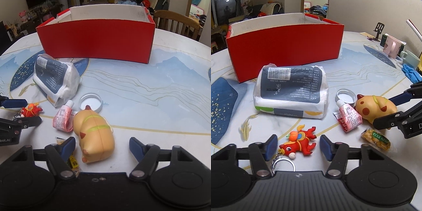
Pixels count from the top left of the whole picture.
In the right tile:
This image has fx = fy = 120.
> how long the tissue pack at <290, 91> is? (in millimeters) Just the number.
118
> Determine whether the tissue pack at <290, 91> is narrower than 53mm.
no
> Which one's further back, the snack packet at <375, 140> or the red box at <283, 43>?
red box
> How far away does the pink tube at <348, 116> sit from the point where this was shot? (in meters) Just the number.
0.165
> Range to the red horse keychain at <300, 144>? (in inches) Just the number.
5.9
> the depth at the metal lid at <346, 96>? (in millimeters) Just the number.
225
